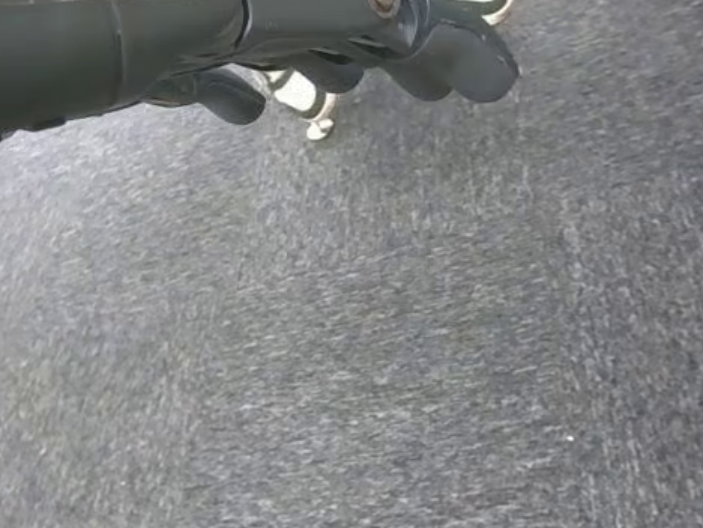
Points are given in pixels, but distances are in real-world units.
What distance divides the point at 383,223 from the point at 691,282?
1.264ft

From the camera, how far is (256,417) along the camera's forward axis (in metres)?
0.780

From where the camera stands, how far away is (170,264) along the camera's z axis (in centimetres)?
103.5

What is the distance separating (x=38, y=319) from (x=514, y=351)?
2.724 ft

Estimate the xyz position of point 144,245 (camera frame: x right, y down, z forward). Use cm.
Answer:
(-34.9, -2.9, 109.7)

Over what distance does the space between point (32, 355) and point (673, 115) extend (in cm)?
100.6

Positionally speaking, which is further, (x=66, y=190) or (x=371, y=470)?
(x=66, y=190)

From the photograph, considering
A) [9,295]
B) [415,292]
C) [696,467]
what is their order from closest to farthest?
[696,467] → [415,292] → [9,295]

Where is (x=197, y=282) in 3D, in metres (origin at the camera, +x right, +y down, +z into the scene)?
(-0.233, 0.028, 0.981)

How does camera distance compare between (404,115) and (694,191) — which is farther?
(404,115)

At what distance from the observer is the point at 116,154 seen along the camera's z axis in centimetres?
133.4

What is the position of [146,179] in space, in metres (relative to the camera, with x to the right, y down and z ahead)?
(-0.385, -0.156, 1.223)

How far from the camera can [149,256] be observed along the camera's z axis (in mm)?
1075

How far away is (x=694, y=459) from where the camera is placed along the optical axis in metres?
0.540

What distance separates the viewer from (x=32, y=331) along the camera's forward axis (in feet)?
3.586

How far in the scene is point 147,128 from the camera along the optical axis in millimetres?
1342

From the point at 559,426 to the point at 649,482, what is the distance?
0.304ft

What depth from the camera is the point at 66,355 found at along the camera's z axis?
1014mm

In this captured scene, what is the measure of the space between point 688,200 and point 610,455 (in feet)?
0.987

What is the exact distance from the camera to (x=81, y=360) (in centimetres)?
99.0

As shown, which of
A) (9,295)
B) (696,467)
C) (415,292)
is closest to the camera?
(696,467)

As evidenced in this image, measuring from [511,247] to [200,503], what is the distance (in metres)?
0.472
